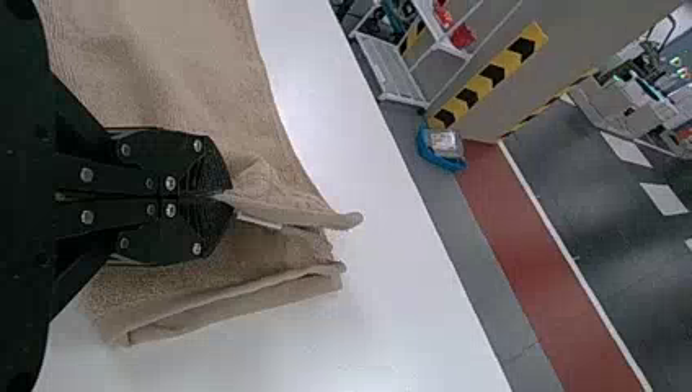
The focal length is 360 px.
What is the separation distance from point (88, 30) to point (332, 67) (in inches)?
10.19

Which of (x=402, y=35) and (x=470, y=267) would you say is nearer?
(x=470, y=267)

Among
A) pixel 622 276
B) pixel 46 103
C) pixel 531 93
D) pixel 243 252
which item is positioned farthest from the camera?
pixel 622 276

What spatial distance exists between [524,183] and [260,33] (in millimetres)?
2732

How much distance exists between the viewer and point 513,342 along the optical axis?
64.83 inches

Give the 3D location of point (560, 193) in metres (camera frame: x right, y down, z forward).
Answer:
(1.812, -0.008, 3.048)

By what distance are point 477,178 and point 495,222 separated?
1.080 ft

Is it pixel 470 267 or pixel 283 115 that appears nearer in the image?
pixel 283 115

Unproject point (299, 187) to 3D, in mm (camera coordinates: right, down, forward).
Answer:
(-45, -6, 306)

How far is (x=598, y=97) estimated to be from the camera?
18.522ft

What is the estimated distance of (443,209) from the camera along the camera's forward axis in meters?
1.89

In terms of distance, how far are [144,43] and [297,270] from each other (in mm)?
218

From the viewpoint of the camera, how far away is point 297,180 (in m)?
0.31

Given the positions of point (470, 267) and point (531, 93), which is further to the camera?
point (531, 93)

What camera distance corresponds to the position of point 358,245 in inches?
12.63

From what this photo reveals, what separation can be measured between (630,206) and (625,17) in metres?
3.08

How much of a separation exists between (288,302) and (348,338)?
2.21 inches

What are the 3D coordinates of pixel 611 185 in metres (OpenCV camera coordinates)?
(3.049, -0.107, 4.118)

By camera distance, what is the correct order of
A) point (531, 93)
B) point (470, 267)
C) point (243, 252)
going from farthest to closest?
point (531, 93), point (470, 267), point (243, 252)

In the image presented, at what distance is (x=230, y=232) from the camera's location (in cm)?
24.9

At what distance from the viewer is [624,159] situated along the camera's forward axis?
5.31 m

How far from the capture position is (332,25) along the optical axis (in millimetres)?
514

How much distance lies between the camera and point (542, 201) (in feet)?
8.97
